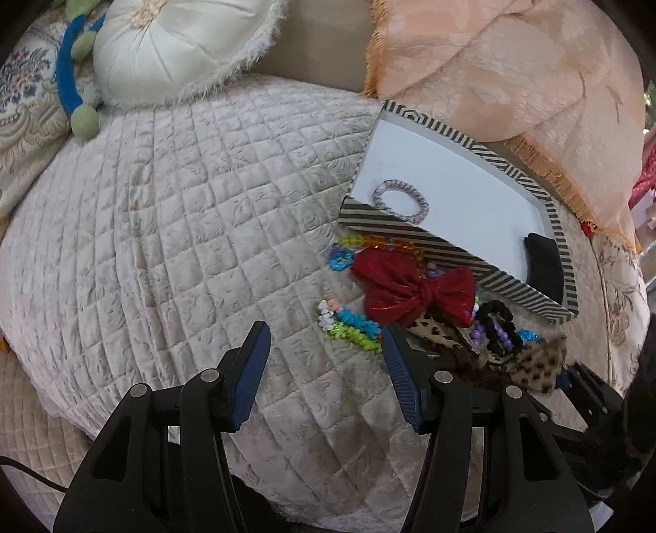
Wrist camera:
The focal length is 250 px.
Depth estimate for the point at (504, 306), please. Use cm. Around 21.0 centimeters.
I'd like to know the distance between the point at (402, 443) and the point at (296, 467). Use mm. Around 80 millimeters.
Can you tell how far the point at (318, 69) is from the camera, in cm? Around 36.8 centimeters.
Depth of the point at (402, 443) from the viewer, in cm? Around 15.2 centimeters.
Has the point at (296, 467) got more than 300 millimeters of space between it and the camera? No.
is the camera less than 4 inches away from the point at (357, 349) No.
